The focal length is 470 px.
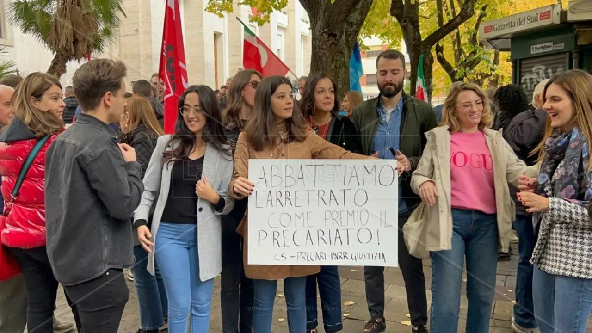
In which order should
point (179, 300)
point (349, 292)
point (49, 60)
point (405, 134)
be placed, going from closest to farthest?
1. point (179, 300)
2. point (405, 134)
3. point (349, 292)
4. point (49, 60)

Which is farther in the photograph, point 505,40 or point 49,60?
point 49,60

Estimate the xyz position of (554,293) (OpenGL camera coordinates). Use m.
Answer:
(1.43, -0.70, -2.62)

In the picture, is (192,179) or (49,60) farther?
(49,60)

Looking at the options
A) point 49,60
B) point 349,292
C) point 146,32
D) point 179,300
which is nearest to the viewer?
point 179,300

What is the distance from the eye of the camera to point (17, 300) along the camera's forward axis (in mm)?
3311

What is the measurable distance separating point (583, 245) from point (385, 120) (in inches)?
63.6

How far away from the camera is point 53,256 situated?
2336 millimetres

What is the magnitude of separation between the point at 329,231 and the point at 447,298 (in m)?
0.90

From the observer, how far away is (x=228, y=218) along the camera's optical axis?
129 inches

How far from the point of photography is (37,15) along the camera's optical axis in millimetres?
7871

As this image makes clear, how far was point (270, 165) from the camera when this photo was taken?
2.91 meters

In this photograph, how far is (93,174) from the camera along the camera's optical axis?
224 cm

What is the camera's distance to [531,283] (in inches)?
150

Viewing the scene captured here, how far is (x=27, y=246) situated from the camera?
2766 mm

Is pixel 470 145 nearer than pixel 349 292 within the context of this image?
Yes

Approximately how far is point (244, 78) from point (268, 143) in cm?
81

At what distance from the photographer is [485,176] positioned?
9.80 ft

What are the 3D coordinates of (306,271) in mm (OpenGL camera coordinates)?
(67, -671, -3035)

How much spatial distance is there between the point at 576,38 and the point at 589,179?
681 centimetres

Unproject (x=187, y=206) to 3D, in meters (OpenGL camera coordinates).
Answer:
(-0.69, -0.26, -3.02)

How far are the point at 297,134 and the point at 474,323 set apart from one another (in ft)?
5.65

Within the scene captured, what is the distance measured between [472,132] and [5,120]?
3466 millimetres
